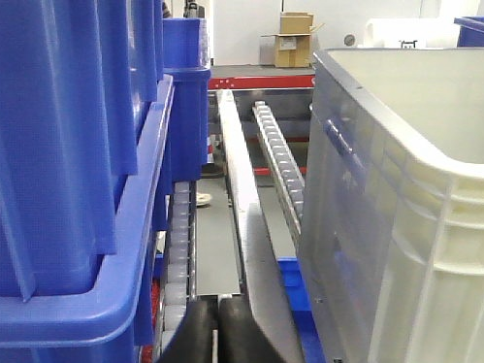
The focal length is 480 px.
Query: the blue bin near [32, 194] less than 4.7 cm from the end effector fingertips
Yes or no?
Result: No.
